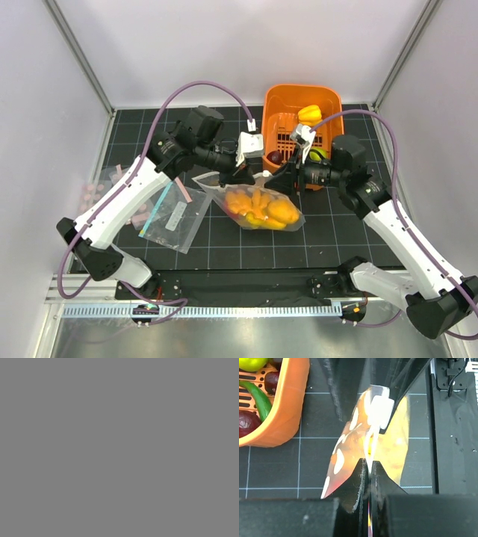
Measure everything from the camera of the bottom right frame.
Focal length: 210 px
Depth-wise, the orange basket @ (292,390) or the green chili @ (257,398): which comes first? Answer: That would be the orange basket.
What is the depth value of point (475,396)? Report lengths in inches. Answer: Its depth is about 18.0 inches.
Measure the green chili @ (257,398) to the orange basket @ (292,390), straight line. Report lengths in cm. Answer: It's about 11.5 centimeters.
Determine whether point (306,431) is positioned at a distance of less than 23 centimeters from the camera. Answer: no
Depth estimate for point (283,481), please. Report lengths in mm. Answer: About 452 millimeters.
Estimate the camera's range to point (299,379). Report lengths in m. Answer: It's roughly 0.387 meters from the lens.
